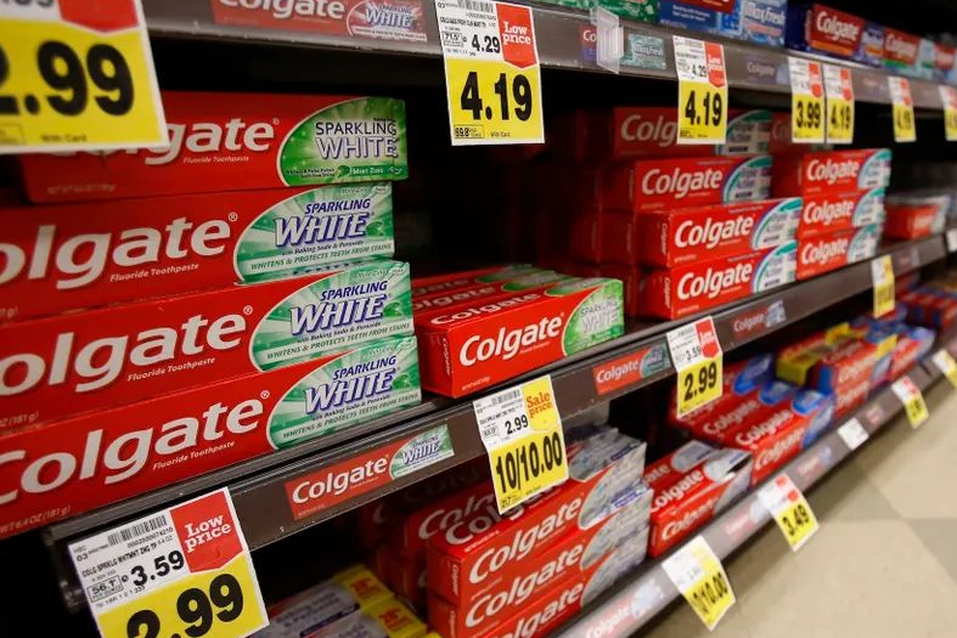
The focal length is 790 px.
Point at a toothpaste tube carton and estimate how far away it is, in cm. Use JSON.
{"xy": [134, 353], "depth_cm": 31.4}
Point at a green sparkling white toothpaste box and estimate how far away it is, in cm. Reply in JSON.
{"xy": [236, 148], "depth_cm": 33.2}
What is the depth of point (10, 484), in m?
0.288
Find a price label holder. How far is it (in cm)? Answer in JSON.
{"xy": [169, 589], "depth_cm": 31.9}
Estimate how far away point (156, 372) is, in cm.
32.1
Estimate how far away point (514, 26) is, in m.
0.388
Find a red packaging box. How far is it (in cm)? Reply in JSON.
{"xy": [155, 444], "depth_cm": 32.0}
